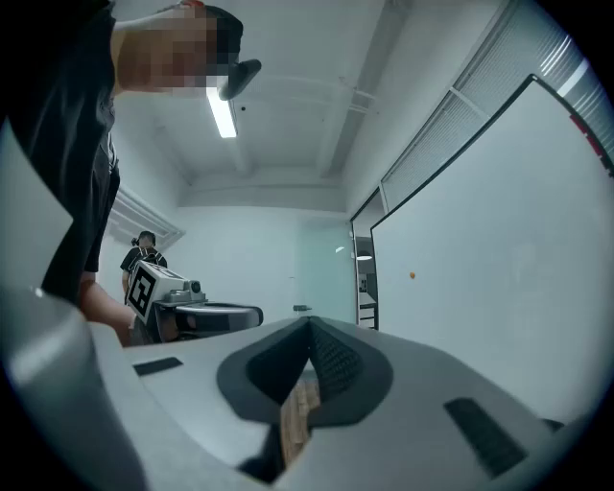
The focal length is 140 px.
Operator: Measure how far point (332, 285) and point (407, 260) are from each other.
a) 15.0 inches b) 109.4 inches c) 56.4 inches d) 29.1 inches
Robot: c
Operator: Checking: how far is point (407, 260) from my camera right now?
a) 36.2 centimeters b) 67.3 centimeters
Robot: b
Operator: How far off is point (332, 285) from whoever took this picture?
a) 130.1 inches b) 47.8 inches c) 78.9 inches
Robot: c
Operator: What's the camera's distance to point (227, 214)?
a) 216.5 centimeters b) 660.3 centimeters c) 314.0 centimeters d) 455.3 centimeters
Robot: a
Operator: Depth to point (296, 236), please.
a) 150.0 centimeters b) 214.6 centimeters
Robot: b
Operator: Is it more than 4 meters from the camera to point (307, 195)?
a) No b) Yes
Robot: a
